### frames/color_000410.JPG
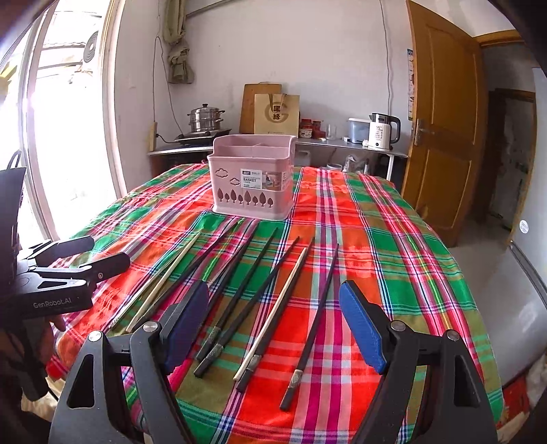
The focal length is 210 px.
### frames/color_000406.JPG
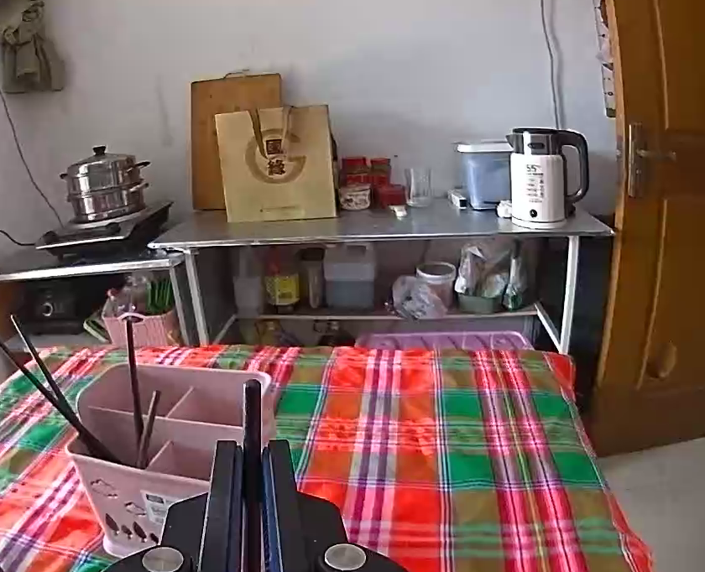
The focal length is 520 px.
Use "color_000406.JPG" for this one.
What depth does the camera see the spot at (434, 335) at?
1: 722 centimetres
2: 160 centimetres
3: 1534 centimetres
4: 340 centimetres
2: 160 centimetres
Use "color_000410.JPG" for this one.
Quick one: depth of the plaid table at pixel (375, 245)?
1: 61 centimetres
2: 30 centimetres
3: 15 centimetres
2: 30 centimetres
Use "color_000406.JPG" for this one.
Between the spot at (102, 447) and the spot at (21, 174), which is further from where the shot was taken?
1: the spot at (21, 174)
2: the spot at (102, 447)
1: the spot at (21, 174)
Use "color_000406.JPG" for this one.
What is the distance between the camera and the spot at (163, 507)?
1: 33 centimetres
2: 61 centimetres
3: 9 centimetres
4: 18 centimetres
1: 33 centimetres
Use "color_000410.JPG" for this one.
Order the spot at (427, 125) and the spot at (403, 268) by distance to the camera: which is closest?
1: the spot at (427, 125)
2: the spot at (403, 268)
2: the spot at (403, 268)
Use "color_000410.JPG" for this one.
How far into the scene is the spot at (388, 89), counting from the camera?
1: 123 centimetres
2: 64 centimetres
1: 123 centimetres
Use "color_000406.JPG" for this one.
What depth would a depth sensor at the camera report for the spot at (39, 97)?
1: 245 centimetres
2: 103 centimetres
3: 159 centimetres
3: 159 centimetres
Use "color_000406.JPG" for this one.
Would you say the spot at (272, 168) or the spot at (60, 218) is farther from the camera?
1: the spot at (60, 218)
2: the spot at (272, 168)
1: the spot at (60, 218)
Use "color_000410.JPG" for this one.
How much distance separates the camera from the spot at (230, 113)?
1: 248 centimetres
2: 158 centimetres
2: 158 centimetres
